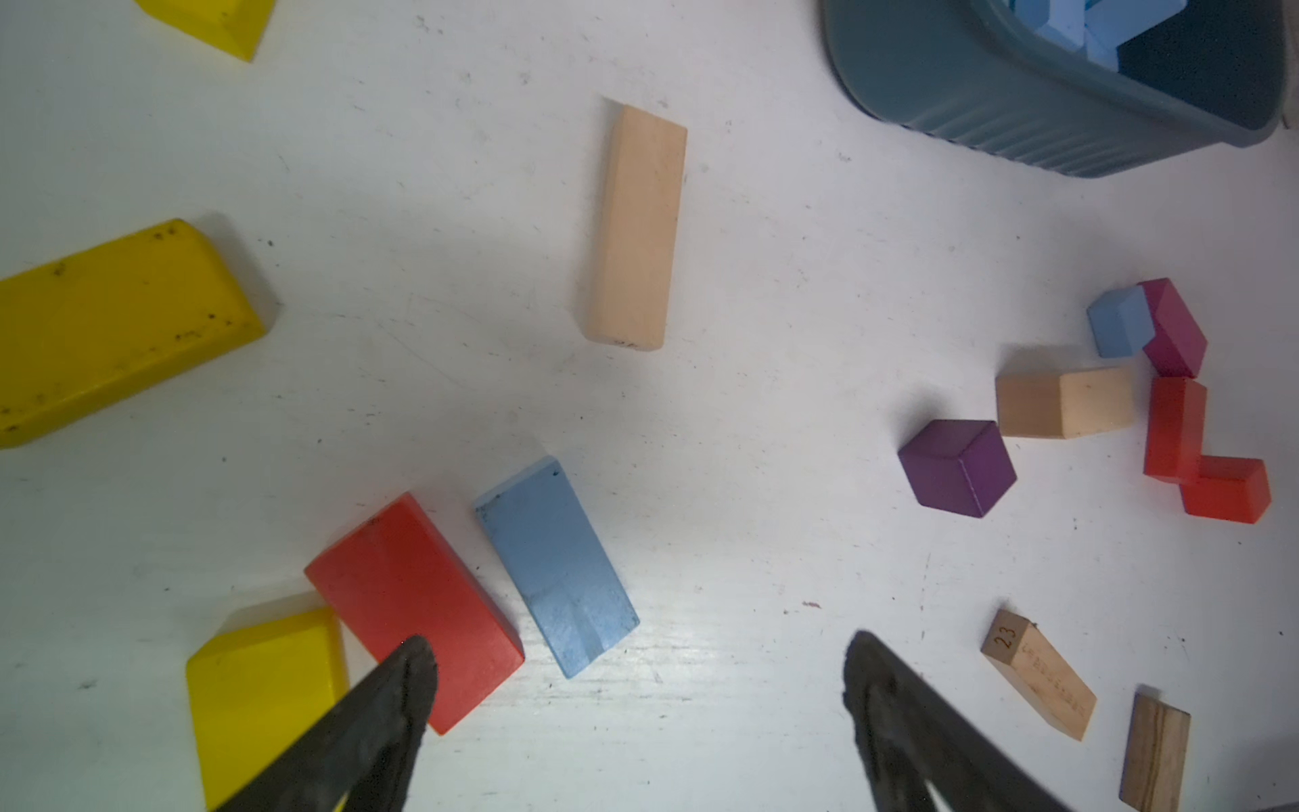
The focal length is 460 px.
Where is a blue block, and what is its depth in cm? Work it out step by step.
Position in the image: (530, 514)
Edges: (512, 478), (606, 650)
Size in pixels = √((606 - 512)² + (650 - 478)²) = 196 px
Actual size ≈ 6.1 cm
Depth = focal length · actual size / size in pixels = 460 · 6.1 / 196 = 14.3 cm
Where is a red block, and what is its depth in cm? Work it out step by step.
Position in the image: (399, 587)
Edges: (355, 531), (486, 696)
Size in pixels = √((486 - 355)² + (696 - 531)²) = 211 px
Actual size ≈ 5.9 cm
Depth = focal length · actual size / size in pixels = 460 · 5.9 / 211 = 12.9 cm
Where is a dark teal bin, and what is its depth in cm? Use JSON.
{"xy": [944, 65], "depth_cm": 17.0}
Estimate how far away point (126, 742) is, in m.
0.118
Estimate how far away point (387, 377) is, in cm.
14.0
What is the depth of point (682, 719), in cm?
17.4
